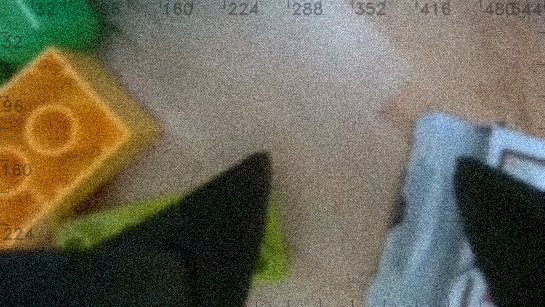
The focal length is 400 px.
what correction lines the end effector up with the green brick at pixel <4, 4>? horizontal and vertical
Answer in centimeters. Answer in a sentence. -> Depth aside, aligning with the green brick at pixel <4, 4> needs a move of 9.1 cm left and 4.4 cm up.
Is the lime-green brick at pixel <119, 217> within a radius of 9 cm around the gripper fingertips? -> yes
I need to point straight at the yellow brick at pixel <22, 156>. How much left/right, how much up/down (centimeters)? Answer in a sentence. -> Before approaching the yellow brick at pixel <22, 156>, the arm must first move 8.9 cm left and 0.7 cm up.
